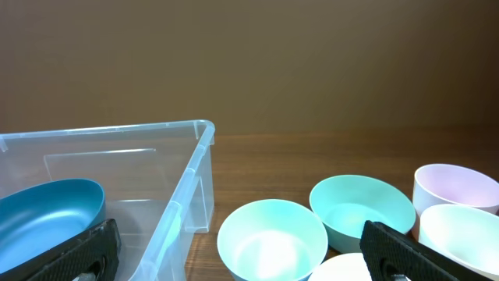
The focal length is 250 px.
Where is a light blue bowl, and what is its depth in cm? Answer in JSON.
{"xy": [273, 236], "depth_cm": 32.6}
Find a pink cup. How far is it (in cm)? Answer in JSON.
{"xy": [447, 183], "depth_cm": 30.4}
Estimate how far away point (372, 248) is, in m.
0.09
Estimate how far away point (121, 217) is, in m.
0.39
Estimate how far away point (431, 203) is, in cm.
26.3
